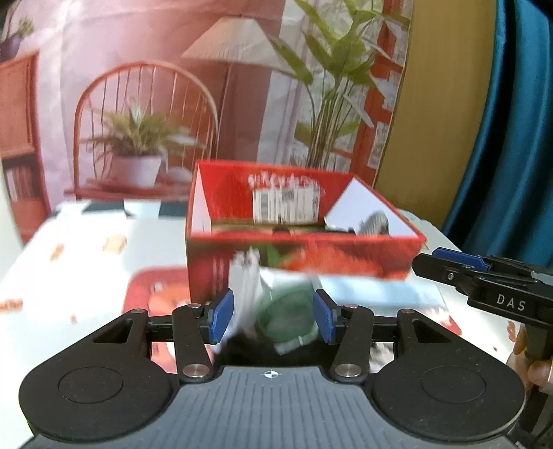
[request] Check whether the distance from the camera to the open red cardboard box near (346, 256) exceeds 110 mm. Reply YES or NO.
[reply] YES
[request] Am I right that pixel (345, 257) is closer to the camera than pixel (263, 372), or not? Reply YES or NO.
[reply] NO
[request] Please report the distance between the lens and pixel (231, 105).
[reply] 568 mm
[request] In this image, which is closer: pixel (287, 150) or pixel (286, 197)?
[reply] pixel (286, 197)
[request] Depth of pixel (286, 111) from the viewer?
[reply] 605 mm
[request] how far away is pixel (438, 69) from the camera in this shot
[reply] 547 mm
